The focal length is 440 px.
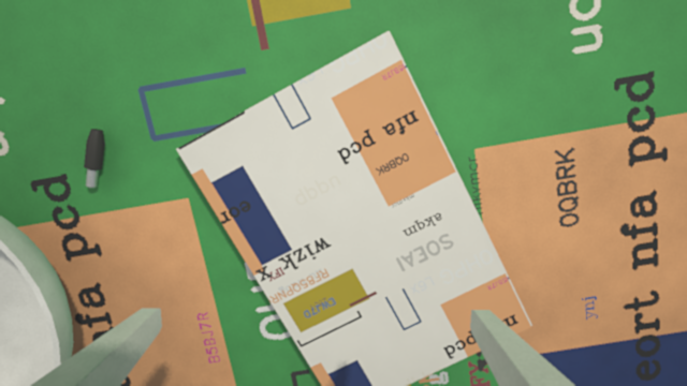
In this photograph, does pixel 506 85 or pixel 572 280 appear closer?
pixel 506 85

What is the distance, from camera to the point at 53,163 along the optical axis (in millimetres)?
243

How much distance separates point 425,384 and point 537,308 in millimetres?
83

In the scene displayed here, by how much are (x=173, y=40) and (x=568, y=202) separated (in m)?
0.234

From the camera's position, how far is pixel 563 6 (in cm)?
22.7

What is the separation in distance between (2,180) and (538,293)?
31.5 cm

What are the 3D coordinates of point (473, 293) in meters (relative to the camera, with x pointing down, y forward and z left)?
(0.057, 0.250, -0.075)

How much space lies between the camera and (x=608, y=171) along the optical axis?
0.245m

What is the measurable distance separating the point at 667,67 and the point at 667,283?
12.6cm

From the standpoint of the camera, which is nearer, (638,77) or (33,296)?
(638,77)

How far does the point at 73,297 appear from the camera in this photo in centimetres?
26.0

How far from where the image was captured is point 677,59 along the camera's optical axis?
0.233 m

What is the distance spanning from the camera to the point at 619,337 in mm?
267

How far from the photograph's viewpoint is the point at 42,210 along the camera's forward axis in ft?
0.816

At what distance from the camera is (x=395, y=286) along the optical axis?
24.9 centimetres

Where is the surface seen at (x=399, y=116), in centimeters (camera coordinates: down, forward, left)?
(-4.0, 22.9, -3.0)
